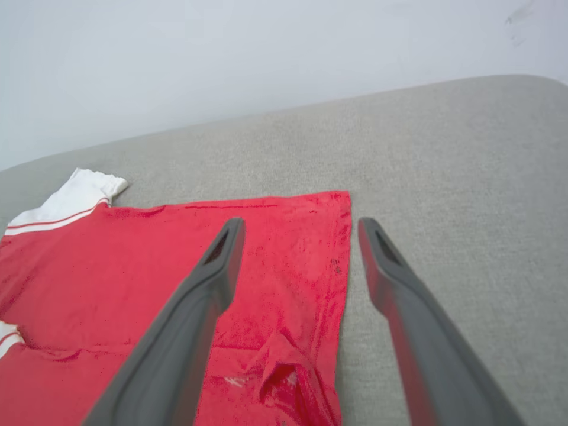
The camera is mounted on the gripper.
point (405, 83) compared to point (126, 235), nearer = Point (126, 235)
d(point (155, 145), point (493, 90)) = 19.7 in
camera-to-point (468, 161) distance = 10.9 in
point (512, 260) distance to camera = 8.1 in
